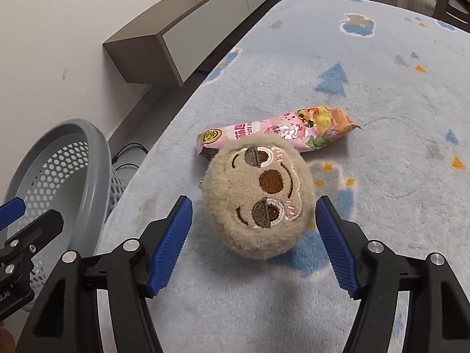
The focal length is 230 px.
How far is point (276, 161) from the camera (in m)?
0.126
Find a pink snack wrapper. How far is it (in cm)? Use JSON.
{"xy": [310, 128], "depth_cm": 17.0}
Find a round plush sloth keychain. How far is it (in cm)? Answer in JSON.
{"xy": [259, 200], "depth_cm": 11.5}
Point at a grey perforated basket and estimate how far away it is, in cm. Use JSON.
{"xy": [67, 173], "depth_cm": 29.1}
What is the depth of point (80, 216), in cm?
14.7
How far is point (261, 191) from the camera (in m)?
0.117
